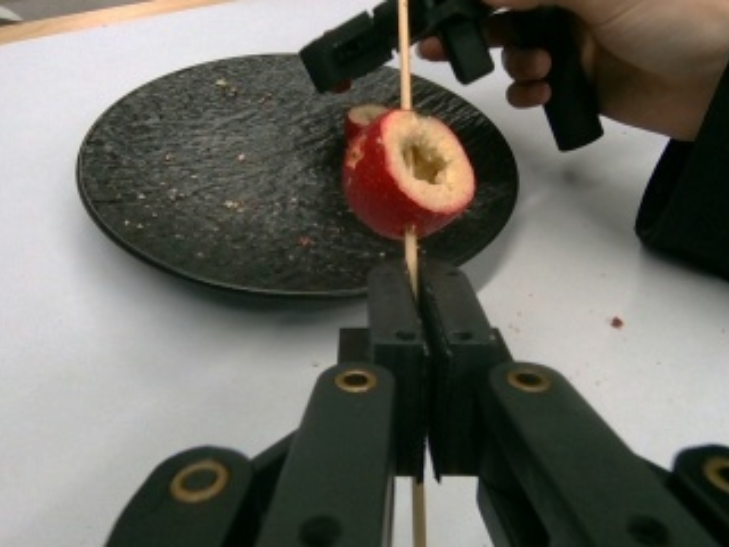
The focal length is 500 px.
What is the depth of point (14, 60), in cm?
32.7
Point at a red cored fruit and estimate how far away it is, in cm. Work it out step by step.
Position in the image: (406, 169)
Edges: (372, 125), (440, 227)
Size in the image = √((440 - 372)² + (227 - 125)²) = 123 px
Physical size ≈ 2.5 cm
Distance = focal length · physical size / size in the image = 500 · 2.5 / 123 = 10.2 cm
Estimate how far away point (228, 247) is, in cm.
20.1
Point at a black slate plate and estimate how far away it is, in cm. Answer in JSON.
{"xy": [210, 160], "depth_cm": 24.7}
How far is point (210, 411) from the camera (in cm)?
16.7
